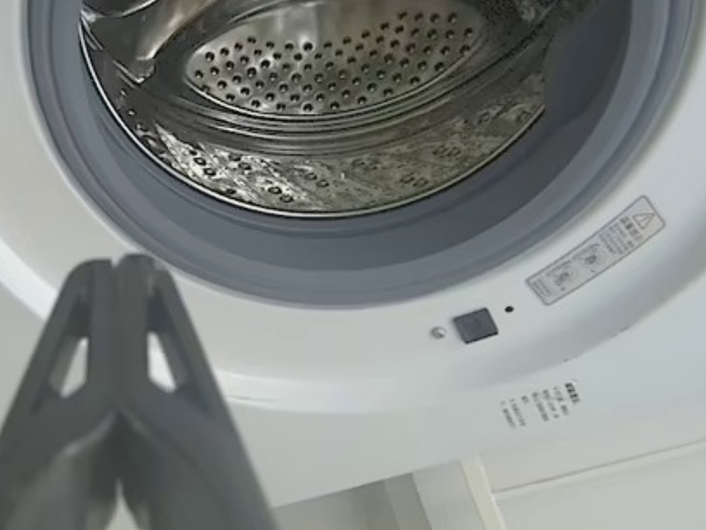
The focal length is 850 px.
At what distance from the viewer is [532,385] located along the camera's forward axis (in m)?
0.588

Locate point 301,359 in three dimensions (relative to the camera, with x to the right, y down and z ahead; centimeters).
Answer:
(-3.6, 6.4, 59.0)

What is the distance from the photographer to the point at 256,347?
22.95 inches

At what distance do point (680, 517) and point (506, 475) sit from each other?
1.176 feet

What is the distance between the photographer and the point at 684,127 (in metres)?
0.505

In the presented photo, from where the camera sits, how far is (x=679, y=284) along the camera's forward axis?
1.817 ft

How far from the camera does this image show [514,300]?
572 mm

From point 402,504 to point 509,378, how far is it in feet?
5.122

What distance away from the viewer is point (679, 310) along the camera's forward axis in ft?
1.838

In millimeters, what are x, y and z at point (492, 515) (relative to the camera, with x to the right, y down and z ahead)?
(310, 585, 2153)

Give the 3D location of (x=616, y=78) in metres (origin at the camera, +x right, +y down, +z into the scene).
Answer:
(0.134, -0.098, 0.487)

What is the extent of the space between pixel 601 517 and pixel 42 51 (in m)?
1.929

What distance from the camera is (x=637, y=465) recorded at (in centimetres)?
205.0

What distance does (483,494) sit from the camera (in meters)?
2.162

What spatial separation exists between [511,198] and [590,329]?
0.336 ft

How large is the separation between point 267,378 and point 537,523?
5.587 feet

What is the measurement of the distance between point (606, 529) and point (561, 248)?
172.1 cm

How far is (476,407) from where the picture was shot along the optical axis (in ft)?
1.960
